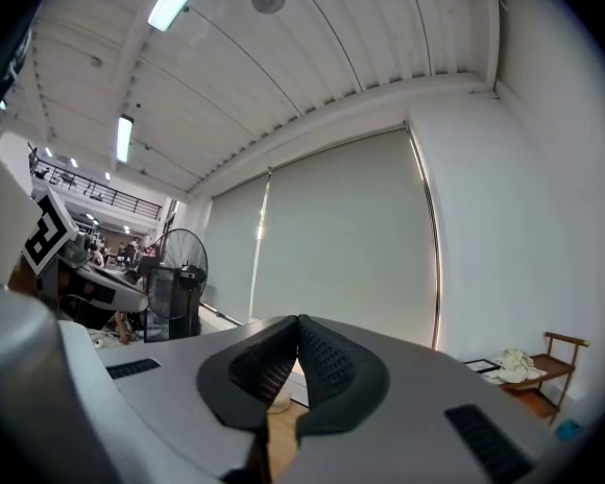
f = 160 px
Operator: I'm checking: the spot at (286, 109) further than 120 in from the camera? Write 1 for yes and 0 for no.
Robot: 0
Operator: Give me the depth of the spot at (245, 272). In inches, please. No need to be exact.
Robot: 82 in
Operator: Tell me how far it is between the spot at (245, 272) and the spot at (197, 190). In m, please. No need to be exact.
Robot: 2.70 m
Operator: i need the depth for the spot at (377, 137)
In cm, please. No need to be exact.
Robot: 144 cm
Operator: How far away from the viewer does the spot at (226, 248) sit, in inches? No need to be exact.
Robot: 97 in
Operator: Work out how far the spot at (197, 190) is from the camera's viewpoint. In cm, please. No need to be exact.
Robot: 328 cm
